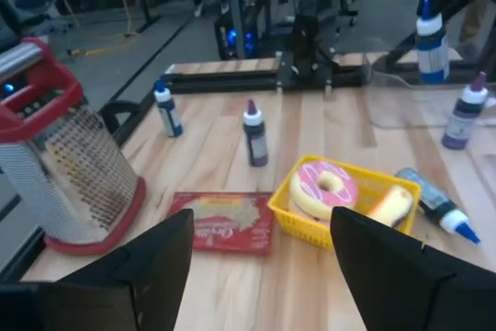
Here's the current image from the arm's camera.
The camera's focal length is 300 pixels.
In a horizontally flipped copy of this photo, which side of the pink frosted donut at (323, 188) would the red-handled grater be on: left or right? right
If the gripper drifted off the pink frosted donut and ended up over the red packet at (233, 216), which way did it drift, left or right? left
If the red packet at (233, 216) drifted to the right in the image and the red-handled grater didn't move, would the two get closer horizontally? no
